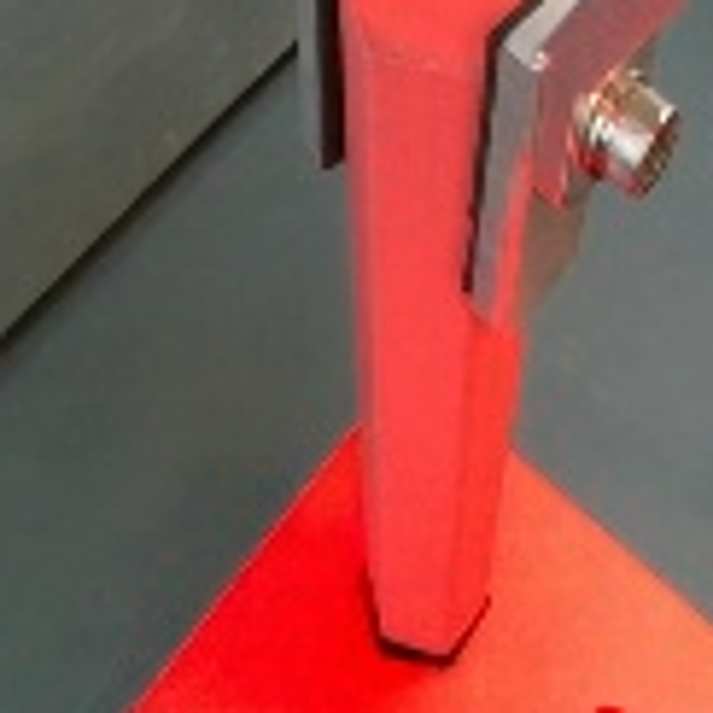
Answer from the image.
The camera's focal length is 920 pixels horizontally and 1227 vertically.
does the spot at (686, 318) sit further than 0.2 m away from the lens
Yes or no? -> Yes.
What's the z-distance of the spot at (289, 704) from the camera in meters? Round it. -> 0.23 m.
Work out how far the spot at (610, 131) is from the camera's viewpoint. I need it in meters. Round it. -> 0.11 m.
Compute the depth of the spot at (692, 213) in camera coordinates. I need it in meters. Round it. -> 0.38 m.
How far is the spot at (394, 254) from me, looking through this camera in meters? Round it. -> 0.14 m.
